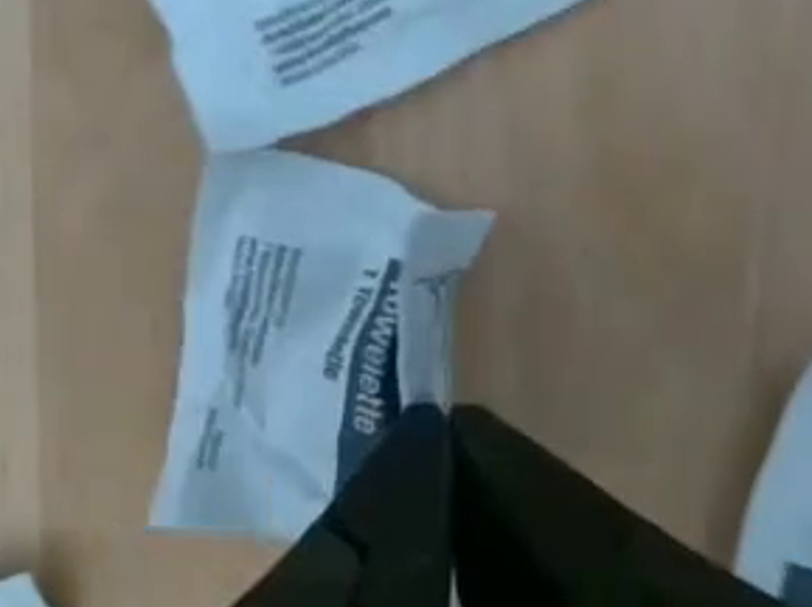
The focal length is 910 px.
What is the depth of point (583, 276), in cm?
11.0
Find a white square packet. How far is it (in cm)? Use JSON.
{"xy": [330, 262], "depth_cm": 11.3}
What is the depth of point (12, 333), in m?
0.129
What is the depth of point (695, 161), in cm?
10.5
